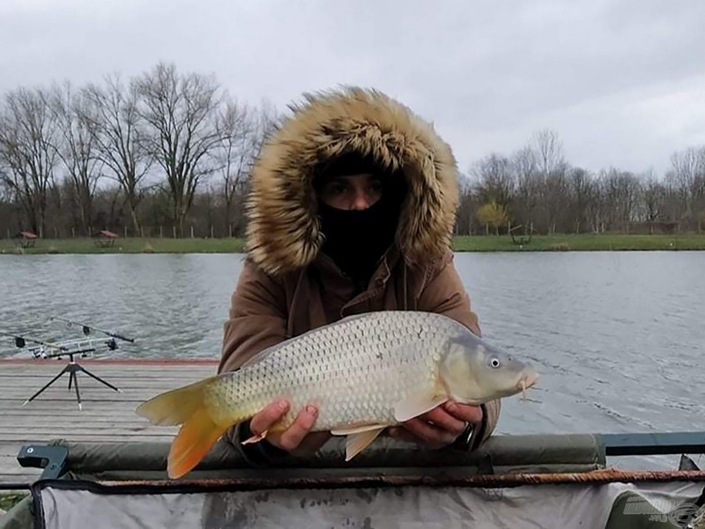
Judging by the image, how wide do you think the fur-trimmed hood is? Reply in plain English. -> The estimated width of the fur-trimmed hood is 0.4 metres.
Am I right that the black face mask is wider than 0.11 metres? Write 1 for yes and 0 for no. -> 1
